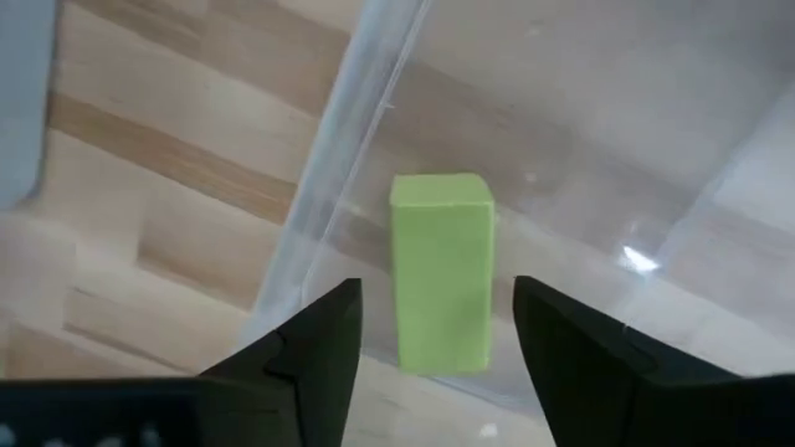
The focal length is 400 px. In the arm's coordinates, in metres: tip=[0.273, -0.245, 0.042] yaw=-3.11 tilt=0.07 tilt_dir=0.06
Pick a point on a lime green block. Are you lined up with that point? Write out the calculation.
Lime green block: at (441, 273)
Where the gripper would land: (443, 265)
Offset right in the image ~ -0.001 m
Offset up in the image ~ -0.003 m
Image right, in the arm's axes = (cos(yaw), sin(yaw)) = (cos(-3.11), sin(-3.11)) = (-1.000, -0.032)
Image up, in the arm's axes = (-sin(yaw), cos(yaw)) = (0.032, -1.000)
Move = offset right * image right + offset up * image up = -0.001 * (-1.000, -0.032) + (-0.003) * (0.032, -1.000) = (0.001, 0.003) m
New position = tip + move = (0.273, -0.245) + (0.001, 0.003) = (0.274, -0.242) m
Length of the move = sqrt(0.001**2 + 0.003**2) = 0.003 m
Lined up (within 0.02 m)? 0.003 < 0.02, so yes
